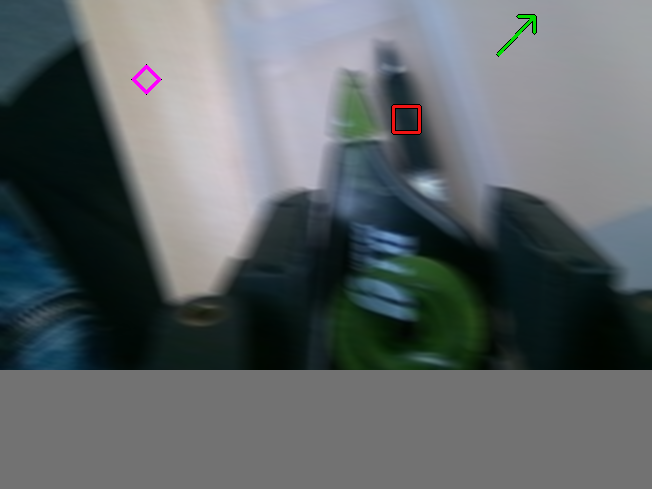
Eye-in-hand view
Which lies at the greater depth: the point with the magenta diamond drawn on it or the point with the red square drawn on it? The point with the magenta diamond drawn on it is further.
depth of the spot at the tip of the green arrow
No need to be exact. 181 millimetres.
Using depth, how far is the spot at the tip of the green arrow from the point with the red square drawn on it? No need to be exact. Somewhere around 66 millimetres.
